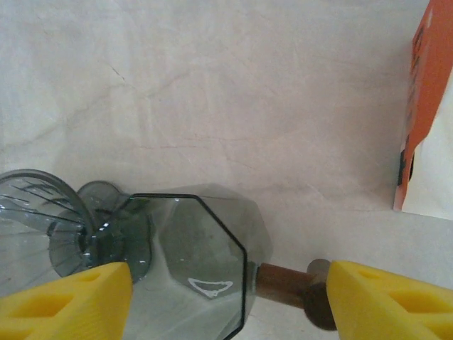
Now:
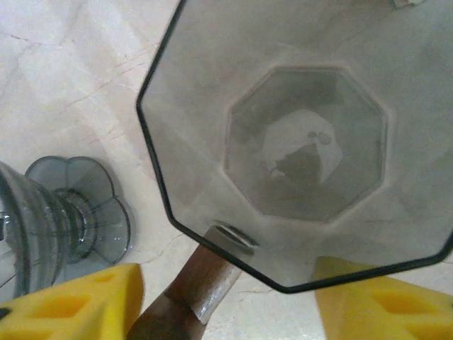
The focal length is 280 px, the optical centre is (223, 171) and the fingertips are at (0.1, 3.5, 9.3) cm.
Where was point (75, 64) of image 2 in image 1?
[153, 118]
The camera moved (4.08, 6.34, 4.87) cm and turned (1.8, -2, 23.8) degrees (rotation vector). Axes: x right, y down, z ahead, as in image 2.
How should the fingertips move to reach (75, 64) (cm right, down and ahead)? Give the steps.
Same point in image 1: (153, 118)
Lens distortion: small
With the camera's turn undone = (153, 118) rotated by (-1.8, 2, -23.8) degrees = (150, 158)
Parallax in y = 158 − 64 = 94 px
Pixels from centre = 158 − 171 = -13 px
Depth = (focal length × move down − pixels from centre × move ahead) / parallax = (280 × 6.34 − (-13) × 4.87) / 94 = (1775.2 − (-63.31)) / 94 = 1838.51 / 94 = 19.6 cm
Right of the camera ≈ -10.5 cm
Down from the camera ≈ -7.6 cm
From the fingertips = (right, down, depth) − fingertips = (-10.5, -7.6, 19.6) − (0.1, 3.5, 9.3) = (-10.6, -11.1, 10.3) cm
Would the fingertips close on that exact spot? no
